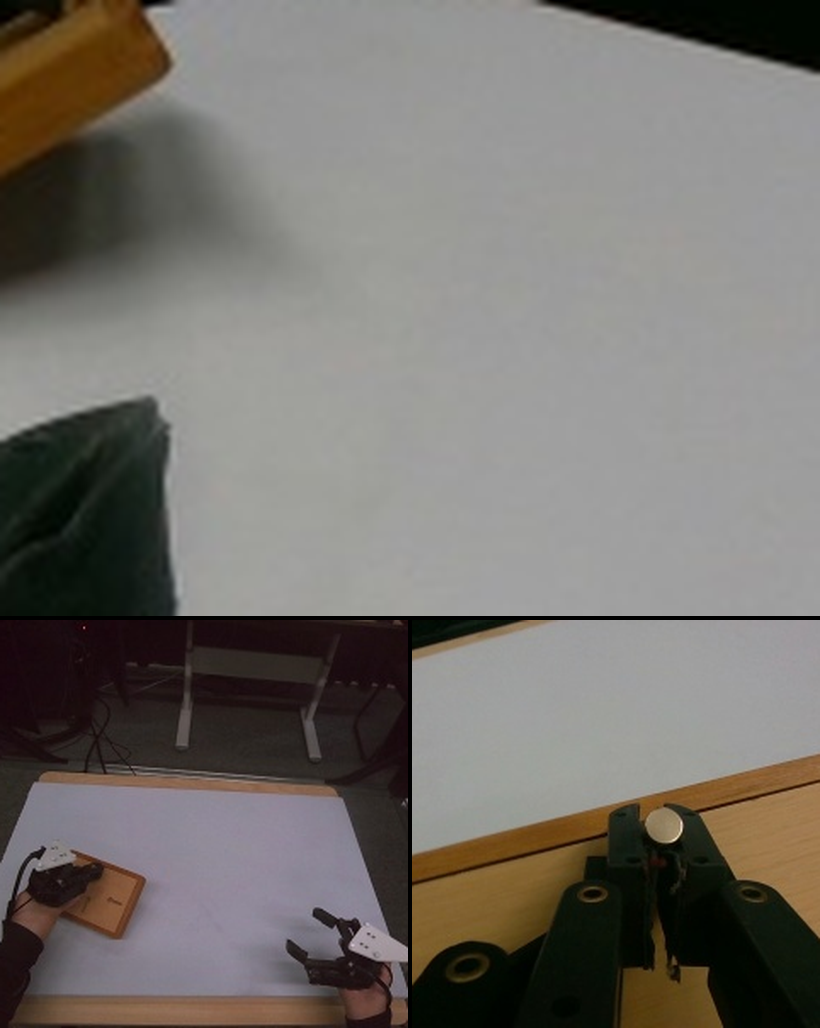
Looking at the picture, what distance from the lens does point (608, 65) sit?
58.3 cm

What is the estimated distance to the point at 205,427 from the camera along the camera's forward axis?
32.2cm

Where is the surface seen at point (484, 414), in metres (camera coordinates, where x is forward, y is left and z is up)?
(0.320, -0.020, -0.028)

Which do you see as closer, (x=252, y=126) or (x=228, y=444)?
(x=228, y=444)

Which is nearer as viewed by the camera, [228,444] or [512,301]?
[228,444]

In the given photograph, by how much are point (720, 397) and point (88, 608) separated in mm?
261

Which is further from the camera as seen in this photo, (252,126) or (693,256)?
(252,126)

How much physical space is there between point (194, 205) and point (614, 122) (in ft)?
0.582

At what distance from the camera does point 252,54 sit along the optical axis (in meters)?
0.620

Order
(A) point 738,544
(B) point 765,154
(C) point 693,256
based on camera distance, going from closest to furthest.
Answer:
(A) point 738,544, (C) point 693,256, (B) point 765,154

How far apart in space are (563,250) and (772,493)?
143mm

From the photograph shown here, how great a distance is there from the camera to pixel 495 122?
519mm

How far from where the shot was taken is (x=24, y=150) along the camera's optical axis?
0.366 metres

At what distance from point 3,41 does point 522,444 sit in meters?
0.231

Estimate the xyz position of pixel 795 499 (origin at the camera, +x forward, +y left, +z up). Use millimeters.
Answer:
(279, -90, -45)

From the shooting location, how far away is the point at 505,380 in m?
0.334

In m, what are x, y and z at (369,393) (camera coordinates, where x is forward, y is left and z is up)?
(0.332, 0.010, -0.023)

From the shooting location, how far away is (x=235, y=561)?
0.273 metres

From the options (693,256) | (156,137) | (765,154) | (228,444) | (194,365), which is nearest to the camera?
(228,444)

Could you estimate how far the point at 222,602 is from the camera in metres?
0.260

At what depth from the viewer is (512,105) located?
1.765 ft

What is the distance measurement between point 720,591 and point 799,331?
12.0cm

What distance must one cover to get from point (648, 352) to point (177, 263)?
159 millimetres
